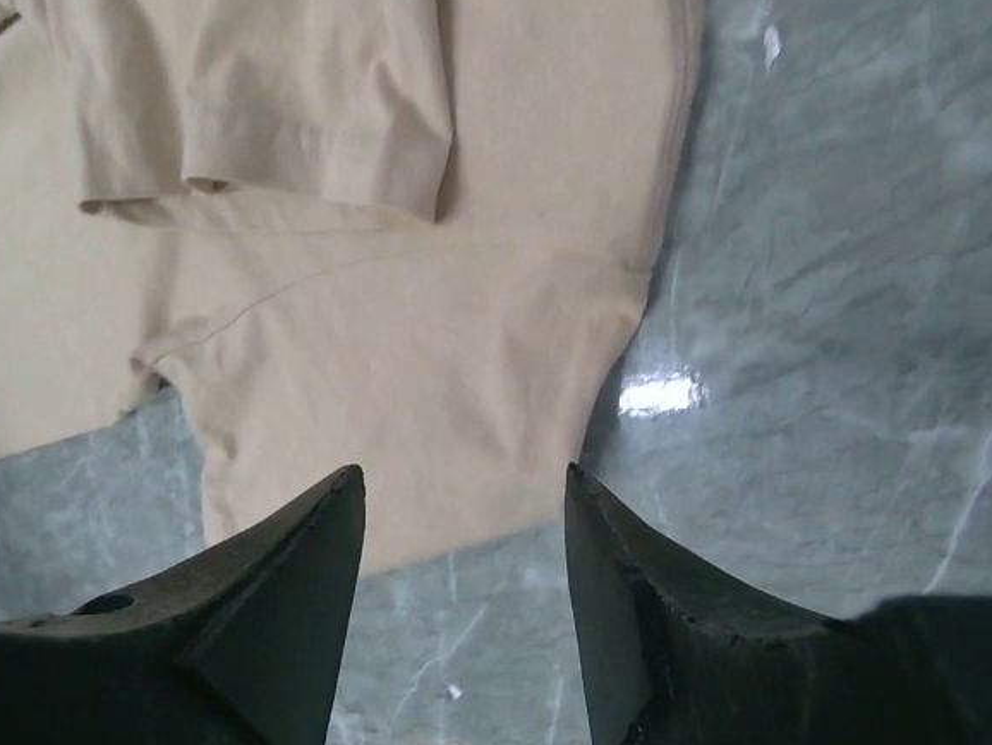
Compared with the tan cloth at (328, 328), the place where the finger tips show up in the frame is lower.
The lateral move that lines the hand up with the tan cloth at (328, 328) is 56 mm to the left.
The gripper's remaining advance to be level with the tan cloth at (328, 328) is 104 mm.
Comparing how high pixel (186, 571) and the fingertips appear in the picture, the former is lower.
